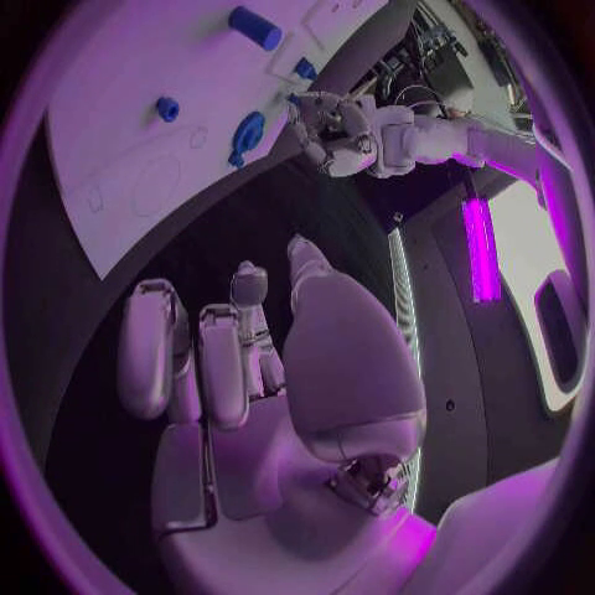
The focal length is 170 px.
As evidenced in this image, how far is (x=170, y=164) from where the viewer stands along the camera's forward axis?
0.425 ft

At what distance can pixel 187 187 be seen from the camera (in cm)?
18.8

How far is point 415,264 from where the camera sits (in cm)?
231.9

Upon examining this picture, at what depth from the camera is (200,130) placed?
13.3 centimetres

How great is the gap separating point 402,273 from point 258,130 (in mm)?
3016

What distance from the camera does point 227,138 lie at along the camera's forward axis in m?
0.185

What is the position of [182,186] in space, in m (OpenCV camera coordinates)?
(-0.148, -0.119, 0.176)

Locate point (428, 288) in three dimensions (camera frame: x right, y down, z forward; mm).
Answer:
(1970, -103, 1953)

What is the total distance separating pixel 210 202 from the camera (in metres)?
0.304

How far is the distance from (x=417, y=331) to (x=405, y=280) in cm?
81.5

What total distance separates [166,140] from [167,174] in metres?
0.039

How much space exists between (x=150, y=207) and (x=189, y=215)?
12.9cm

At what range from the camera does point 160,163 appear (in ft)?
0.377

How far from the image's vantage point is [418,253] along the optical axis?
2.355 metres

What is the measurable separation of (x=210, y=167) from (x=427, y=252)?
310.5cm

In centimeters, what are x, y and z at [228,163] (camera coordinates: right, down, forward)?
(-11.0, -18.5, 24.0)

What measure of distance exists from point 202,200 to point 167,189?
0.134m

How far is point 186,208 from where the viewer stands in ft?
0.804
